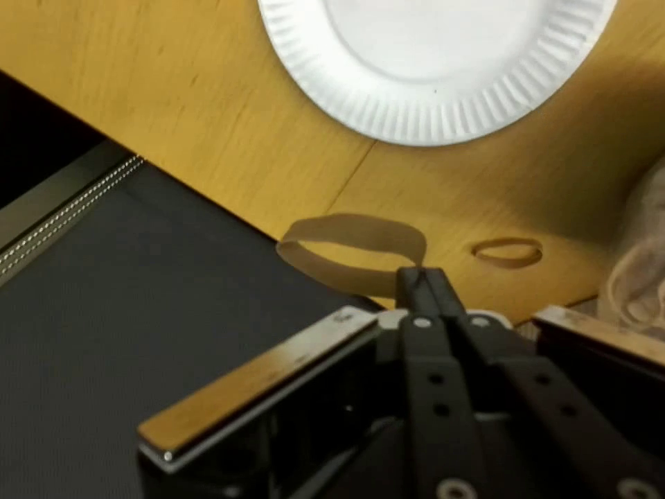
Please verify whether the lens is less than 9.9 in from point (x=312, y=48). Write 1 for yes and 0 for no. 0
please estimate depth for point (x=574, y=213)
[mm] About 395 mm.
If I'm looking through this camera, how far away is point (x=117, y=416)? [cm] 39.0 cm from the camera.
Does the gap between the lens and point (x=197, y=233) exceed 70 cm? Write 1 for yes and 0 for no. 0
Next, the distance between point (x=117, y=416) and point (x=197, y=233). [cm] Somewhere around 19.7 cm.
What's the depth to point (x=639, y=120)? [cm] 34.2 cm or so.
